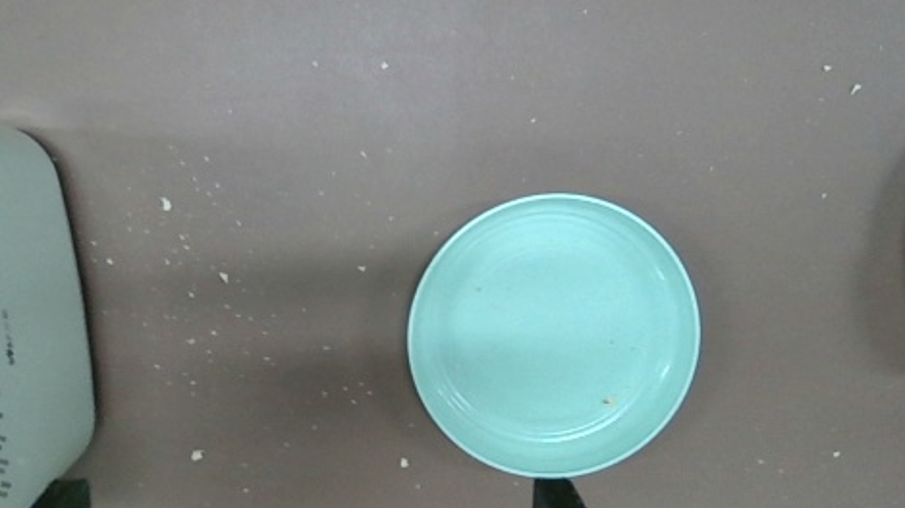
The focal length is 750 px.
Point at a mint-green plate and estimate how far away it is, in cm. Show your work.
Position in the image: (554, 313)
Edge pixels: (408, 335), (699, 335)
Span in the image = 699 − 408 = 291 px
True span ≈ 20.1 cm
Distance from the camera = focal length × true span / span in the image = 750 × 20.1 / 291 = 51.8 cm
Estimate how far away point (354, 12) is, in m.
0.513
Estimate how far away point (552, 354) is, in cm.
52.8
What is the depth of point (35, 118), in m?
0.524
